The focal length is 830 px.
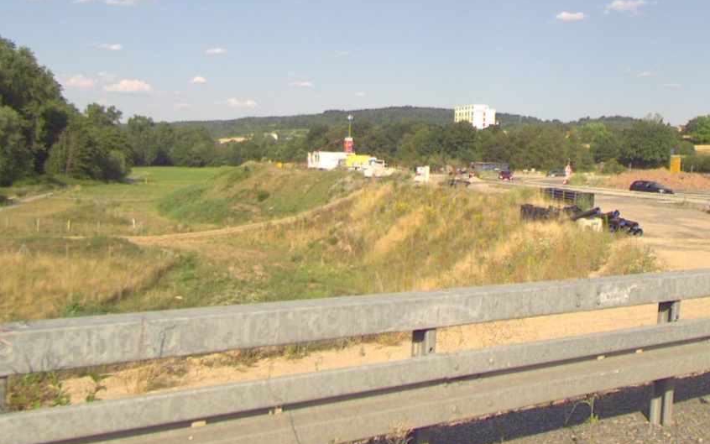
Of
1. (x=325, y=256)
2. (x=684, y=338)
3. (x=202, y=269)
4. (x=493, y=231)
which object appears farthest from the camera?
(x=325, y=256)

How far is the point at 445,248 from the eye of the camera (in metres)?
53.1

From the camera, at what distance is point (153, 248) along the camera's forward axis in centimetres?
7610

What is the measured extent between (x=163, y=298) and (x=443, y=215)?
76.4ft

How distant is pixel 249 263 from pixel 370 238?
11669 mm

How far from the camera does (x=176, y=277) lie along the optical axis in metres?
61.8

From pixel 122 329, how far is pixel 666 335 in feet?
83.7

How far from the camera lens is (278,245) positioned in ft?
256

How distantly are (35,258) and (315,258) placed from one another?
22.1 meters

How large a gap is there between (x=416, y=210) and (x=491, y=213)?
17.6 m

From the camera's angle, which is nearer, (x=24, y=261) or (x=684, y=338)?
(x=684, y=338)

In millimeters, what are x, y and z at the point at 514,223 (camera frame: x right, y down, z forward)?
(8447, 52, 43831)

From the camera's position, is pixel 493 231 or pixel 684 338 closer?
pixel 684 338

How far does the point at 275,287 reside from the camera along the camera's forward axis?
58854 millimetres

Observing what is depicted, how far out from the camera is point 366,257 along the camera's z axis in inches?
2742

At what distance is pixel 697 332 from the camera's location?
11842mm

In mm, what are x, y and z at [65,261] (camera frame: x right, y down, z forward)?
(-22931, 2941, 66454)

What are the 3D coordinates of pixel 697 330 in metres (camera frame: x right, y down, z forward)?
(4.92, 1.49, 11.96)

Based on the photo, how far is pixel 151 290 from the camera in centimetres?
5440

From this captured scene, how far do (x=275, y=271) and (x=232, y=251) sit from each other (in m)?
11.2

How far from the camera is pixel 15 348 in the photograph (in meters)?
29.4

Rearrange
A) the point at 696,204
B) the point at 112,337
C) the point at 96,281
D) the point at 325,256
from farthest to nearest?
the point at 325,256 → the point at 696,204 → the point at 96,281 → the point at 112,337

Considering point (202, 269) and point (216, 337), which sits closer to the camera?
point (216, 337)
